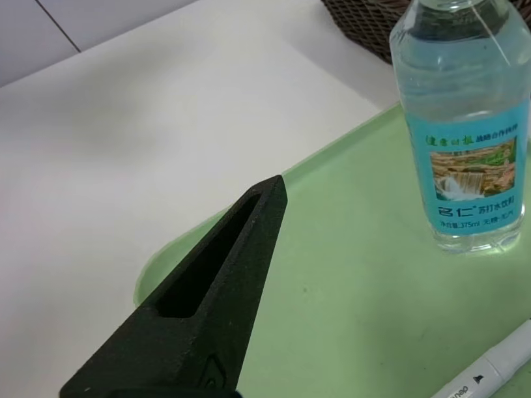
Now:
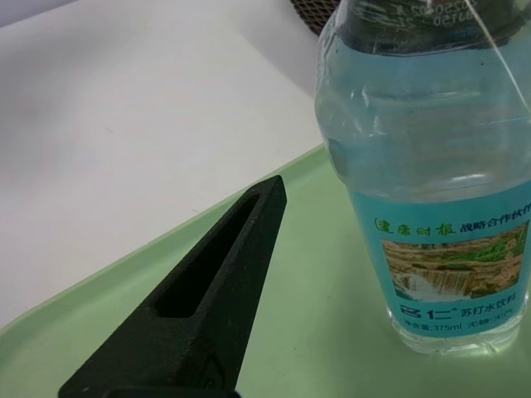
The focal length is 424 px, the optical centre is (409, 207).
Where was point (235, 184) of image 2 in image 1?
[303, 154]
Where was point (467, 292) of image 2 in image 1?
[482, 191]
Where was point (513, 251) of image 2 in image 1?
[508, 158]
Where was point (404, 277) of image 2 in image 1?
[442, 180]
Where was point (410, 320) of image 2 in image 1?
[445, 221]
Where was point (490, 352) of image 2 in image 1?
[500, 251]
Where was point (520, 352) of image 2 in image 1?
[521, 250]
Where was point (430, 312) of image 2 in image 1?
[459, 210]
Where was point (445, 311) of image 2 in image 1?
[468, 209]
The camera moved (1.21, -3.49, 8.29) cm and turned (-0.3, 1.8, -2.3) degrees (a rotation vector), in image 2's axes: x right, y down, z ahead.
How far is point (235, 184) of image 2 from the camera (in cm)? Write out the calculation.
Same point in image 1: (303, 154)
Lens distortion: small
With the camera's turn undone = (303, 154) rotated by (0.3, -1.8, 2.3) degrees = (291, 147)
Disparity in x = 291 − 235 = 56 px
Pixels from centre = 291 − 409 = -118 px
Depth = (focal length × move right − pixels from centre × move ahead) ÷ disparity = (424 × 1.21 − (-118) × 8.29) ÷ 56 = (513.04 − (-978.22)) ÷ 56 = 1491.26 ÷ 56 = 26.6 cm
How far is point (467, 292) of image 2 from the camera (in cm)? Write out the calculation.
Same point in image 1: (482, 191)
Lens distortion: small
With the camera's turn undone = (482, 191) rotated by (0.3, -1.8, 2.3) degrees = (469, 192)
Disparity in y = 192 − 292 = -100 px
Pixels from centre = 192 − 207 = -15 px
Depth = (focal length × move down − pixels from centre × move ahead) ÷ disparity = (424 × (-3.49) − (-15) × 8.29) ÷ (-100) = (-1479.76 − (-124.35)) ÷ (-100) = -1355.41 ÷ (-100) = 13.6 cm
